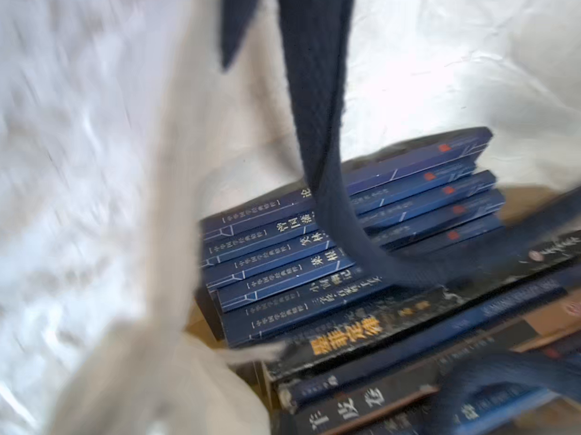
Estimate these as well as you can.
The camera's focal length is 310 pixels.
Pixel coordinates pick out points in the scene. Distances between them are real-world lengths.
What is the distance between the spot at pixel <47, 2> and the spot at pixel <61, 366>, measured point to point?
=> From the spot at pixel <47, 2> to the spot at pixel <61, 366> it is 296 mm.
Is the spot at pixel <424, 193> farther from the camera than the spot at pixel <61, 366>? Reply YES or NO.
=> NO
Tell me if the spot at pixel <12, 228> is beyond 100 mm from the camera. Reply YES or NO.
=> YES
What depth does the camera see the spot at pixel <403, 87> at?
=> The z-distance from the camera to the spot at pixel <403, 87> is 231 mm.
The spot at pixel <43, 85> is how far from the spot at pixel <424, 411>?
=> The distance separating the spot at pixel <424, 411> and the spot at pixel <43, 85> is roughly 359 mm.
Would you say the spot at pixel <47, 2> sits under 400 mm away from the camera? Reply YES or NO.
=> YES
